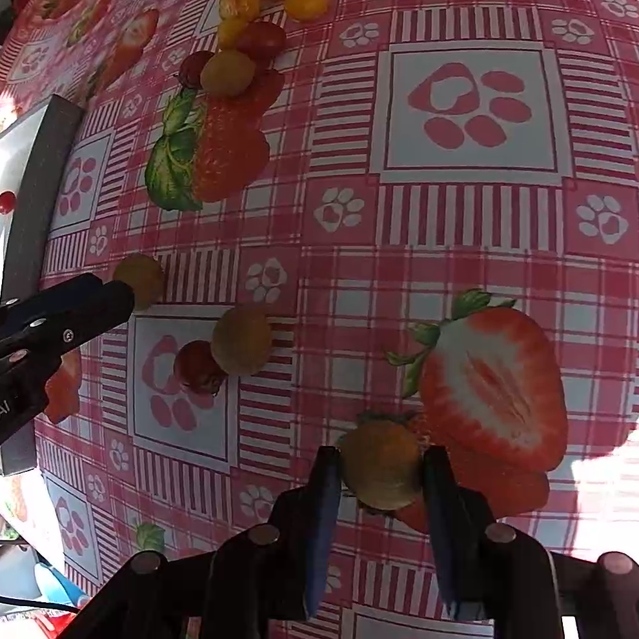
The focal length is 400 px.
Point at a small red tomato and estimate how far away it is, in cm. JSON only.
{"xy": [197, 371], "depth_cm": 14.5}
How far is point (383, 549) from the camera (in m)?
0.144
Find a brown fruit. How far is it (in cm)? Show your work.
Pixel: (240, 345)
Opposite edges: (241, 305), (241, 375)
Span in pixels = 375 − 305 = 70 px
Real span ≈ 2.6 cm
Depth = focal length × real span ÷ span in pixels = 400 × 2.6 ÷ 70 = 14.9 cm
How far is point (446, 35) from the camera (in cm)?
13.0
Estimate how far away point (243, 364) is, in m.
0.138
